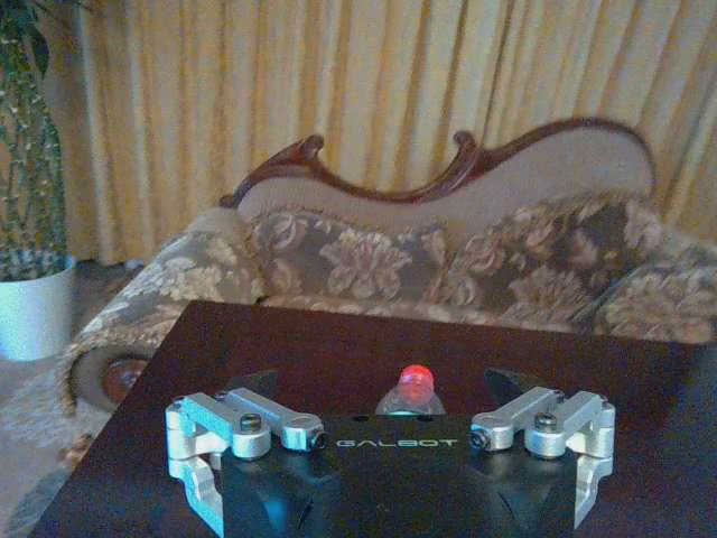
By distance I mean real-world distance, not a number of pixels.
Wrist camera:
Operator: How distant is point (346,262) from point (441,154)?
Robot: ~97 centimetres
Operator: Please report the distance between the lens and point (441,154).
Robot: ~216 centimetres
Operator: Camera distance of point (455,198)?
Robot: ~174 centimetres
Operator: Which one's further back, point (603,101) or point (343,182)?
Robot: point (603,101)
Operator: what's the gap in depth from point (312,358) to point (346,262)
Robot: ~101 centimetres
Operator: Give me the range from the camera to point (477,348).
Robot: ~55 centimetres
